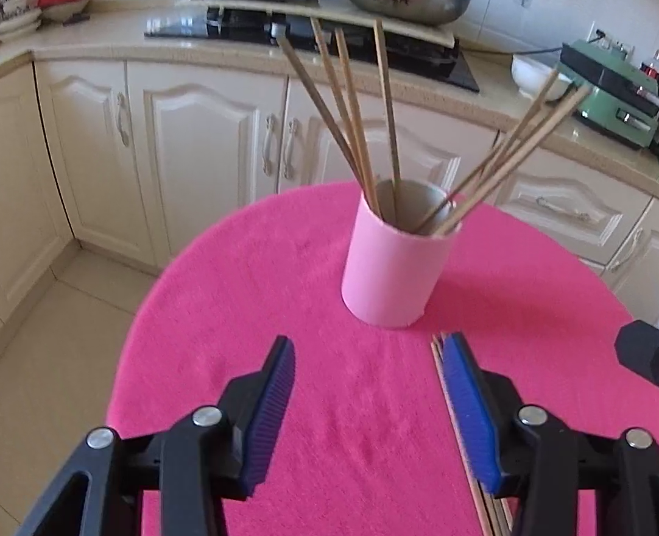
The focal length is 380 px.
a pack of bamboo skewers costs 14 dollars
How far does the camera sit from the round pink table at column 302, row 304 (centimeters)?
Approx. 33 centimeters

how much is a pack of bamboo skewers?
14 dollars

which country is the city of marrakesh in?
morocco

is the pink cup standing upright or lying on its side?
standing upright

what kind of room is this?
it's a kitchen with white cabinets.

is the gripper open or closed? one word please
open

